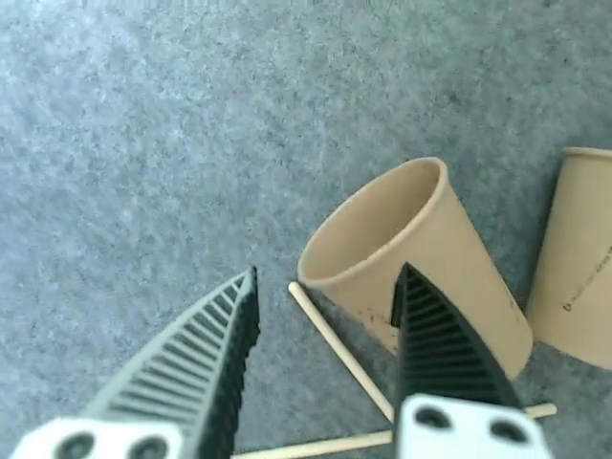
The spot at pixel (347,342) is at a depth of 22 cm.
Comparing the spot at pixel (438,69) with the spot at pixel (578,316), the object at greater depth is the spot at pixel (438,69).
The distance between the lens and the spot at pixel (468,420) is 8 cm.
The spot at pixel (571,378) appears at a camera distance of 22 cm.
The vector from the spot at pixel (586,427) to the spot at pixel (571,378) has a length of 3 cm.
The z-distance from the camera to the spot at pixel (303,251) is 21 cm.
